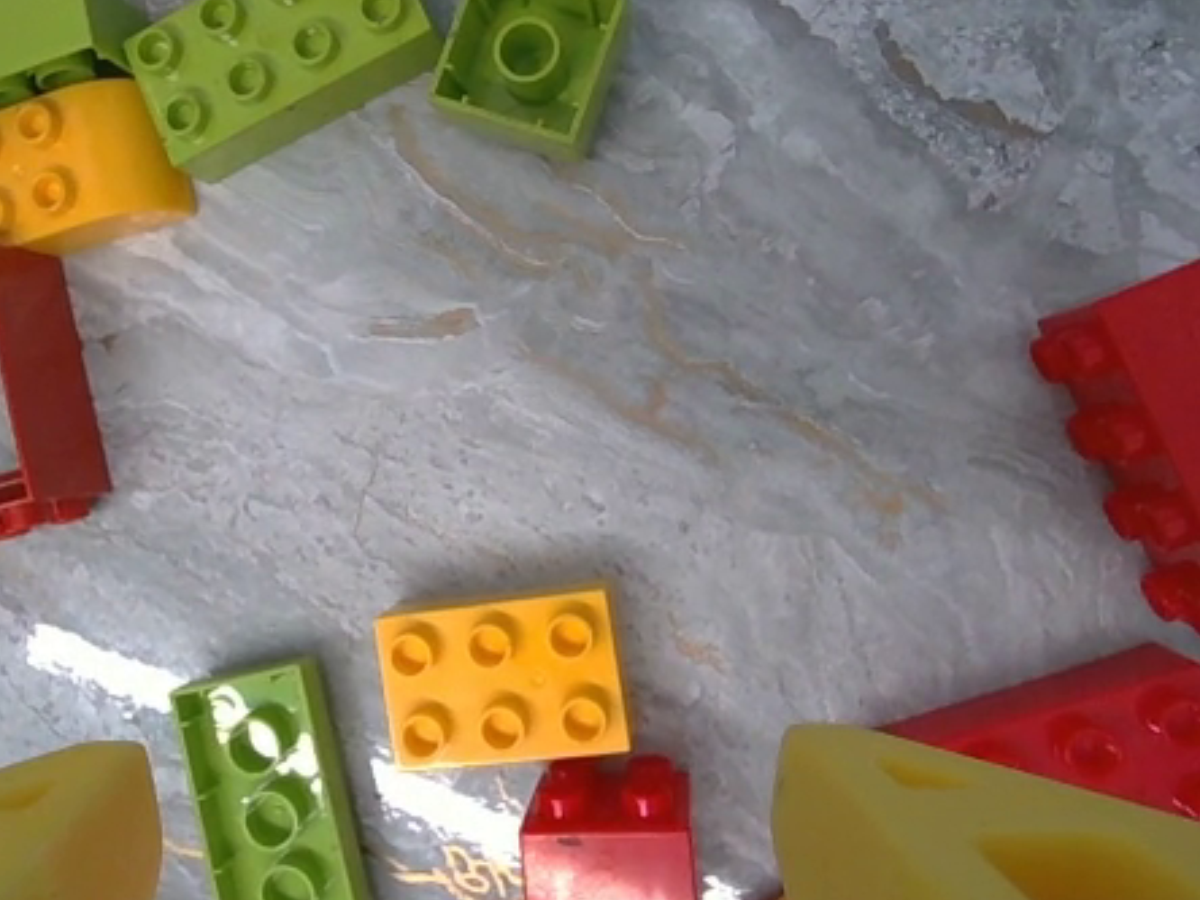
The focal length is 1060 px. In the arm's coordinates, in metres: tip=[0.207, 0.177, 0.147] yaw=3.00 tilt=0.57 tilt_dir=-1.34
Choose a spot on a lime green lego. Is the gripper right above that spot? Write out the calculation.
Lime green lego: at (314, 31)
Spot straight below the gripper: (597, 612)
Error right in the picture ~ -0.054 m
Error up in the picture ~ 0.120 m
Picture right, in the arm's axes = (cos(yaw), sin(yaw)) = (cos(3.00), sin(3.00)) = (-0.990, 0.141)
Picture up, in the arm's axes = (-sin(yaw), cos(yaw)) = (-0.141, -0.990)
Move = error right * picture right + error up * picture up = -0.054 * (-0.990, 0.141) + 0.120 * (-0.141, -0.990) = (0.037, -0.126) m
Target = tip + move = (0.207, 0.177) + (0.037, -0.126) = (0.244, 0.051) m
Length of the move = sqrt(0.037**2 + (-0.126)**2) = 0.131 m
Lined up (within 0.02 m)? 0.131 >= 0.02, so no
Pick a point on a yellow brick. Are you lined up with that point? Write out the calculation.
Yellow brick: at (512, 679)
Spot straight below the gripper: (597, 612)
Error right in the picture ~ -0.017 m
Error up in the picture ~ -0.014 m
Picture right, in the arm's axes = (cos(yaw), sin(yaw)) = (cos(3.00), sin(3.00)) = (-0.990, 0.141)
Picture up, in the arm's axes = (-sin(yaw), cos(yaw)) = (-0.141, -0.990)
Move = error right * picture right + error up * picture up = -0.017 * (-0.990, 0.141) + (-0.014) * (-0.141, -0.990) = (0.019, 0.011) m
Target = tip + move = (0.207, 0.177) + (0.019, 0.011) = (0.226, 0.188) m
Length of the move = sqrt(0.019**2 + 0.011**2) = 0.022 m
Lined up (within 0.02 m)? 0.022 >= 0.02, so no
